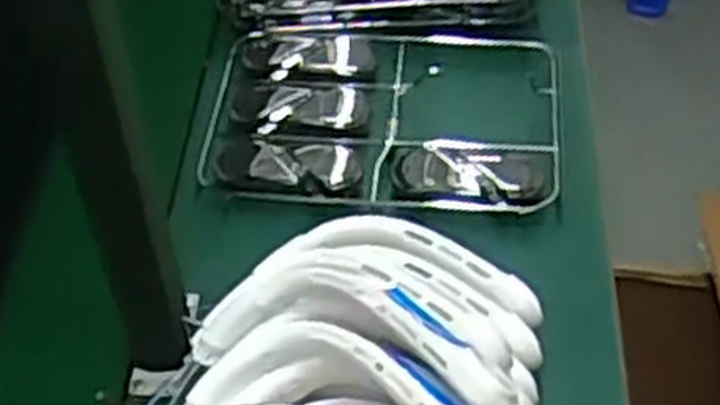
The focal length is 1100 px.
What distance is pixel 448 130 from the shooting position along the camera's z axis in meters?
1.073

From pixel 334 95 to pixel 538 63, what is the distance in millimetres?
216

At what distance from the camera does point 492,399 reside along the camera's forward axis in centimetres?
72.4

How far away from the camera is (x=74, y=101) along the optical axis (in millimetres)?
727

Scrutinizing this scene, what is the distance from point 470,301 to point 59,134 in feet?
1.122

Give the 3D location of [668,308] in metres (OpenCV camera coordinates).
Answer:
(0.411, 0.140, 1.467)

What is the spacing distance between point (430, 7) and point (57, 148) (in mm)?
550

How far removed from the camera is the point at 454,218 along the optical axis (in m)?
0.997

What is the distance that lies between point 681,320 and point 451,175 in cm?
59.8

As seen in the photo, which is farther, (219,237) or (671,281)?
(671,281)

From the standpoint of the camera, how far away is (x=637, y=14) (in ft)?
8.539

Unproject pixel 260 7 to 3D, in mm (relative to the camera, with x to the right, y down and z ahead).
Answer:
(-108, -213, 1190)

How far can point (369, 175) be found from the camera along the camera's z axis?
104.0 cm

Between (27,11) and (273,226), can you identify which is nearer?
(27,11)

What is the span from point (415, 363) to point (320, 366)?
0.277 ft

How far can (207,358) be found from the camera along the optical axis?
2.688 feet

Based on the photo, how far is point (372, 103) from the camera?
110.1 cm

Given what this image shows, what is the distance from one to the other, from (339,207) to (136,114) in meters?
0.280

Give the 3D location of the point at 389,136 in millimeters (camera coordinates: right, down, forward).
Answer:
(29, -64, 1065)

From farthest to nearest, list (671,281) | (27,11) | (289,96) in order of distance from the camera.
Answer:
(671,281)
(289,96)
(27,11)

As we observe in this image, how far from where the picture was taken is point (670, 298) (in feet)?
4.780

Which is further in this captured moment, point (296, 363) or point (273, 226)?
point (273, 226)

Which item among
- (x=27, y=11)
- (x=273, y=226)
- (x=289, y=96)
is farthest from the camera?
(x=289, y=96)
